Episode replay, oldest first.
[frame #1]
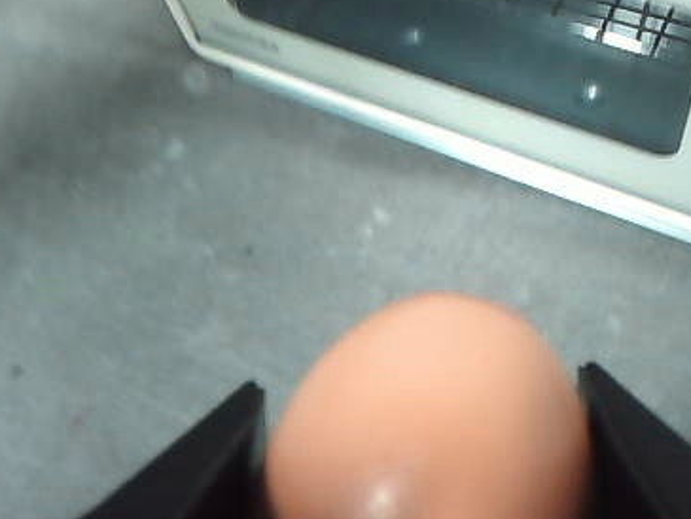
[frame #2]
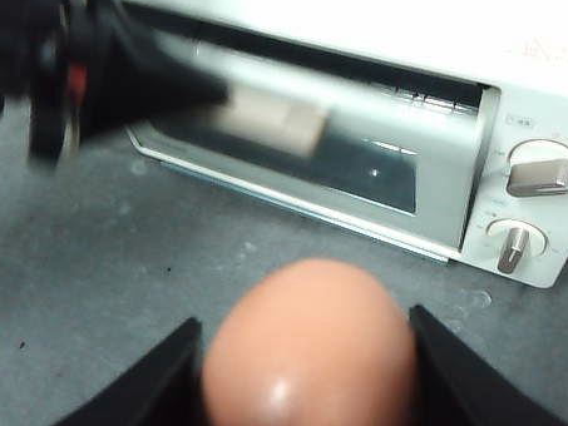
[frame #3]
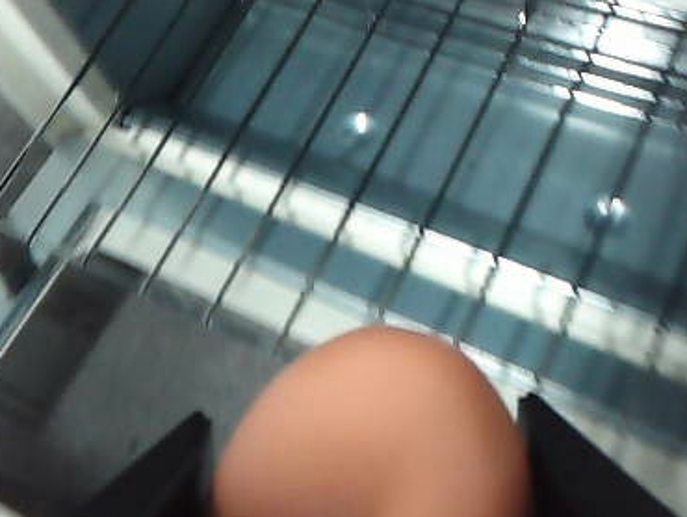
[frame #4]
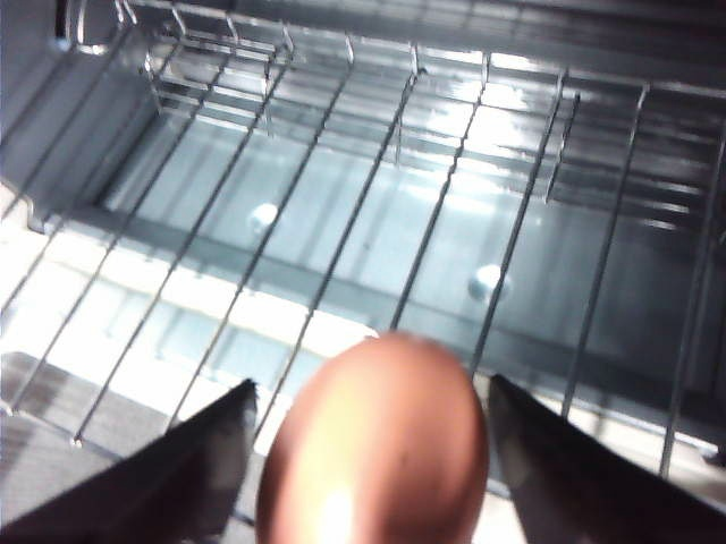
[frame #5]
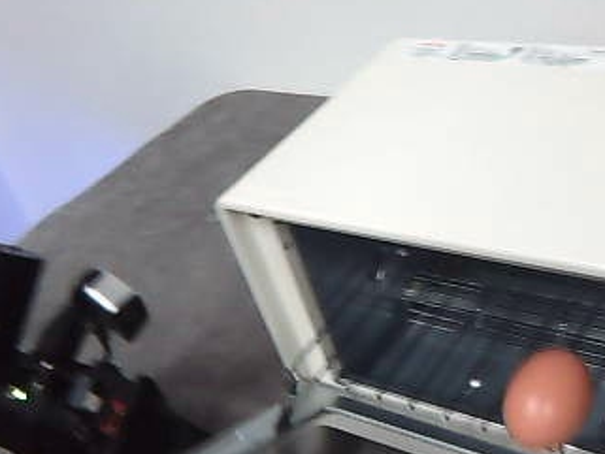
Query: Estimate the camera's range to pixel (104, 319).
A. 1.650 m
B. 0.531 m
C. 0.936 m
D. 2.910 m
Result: B
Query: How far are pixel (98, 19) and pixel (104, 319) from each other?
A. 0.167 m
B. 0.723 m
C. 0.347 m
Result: B
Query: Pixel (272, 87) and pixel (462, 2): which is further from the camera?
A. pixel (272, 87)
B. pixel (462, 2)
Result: A
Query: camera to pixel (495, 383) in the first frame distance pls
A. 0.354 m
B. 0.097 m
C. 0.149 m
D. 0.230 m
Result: B
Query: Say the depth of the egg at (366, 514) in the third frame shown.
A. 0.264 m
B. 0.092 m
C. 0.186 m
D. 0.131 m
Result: B
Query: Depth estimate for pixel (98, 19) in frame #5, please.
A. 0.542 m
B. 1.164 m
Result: B
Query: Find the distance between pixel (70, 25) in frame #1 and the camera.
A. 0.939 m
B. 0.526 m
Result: B
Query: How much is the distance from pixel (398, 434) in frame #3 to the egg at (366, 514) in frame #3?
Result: 0.010 m.
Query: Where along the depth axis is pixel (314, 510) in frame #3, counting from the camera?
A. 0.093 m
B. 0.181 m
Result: A
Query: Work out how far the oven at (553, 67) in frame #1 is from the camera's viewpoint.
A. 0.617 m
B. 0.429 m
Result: B
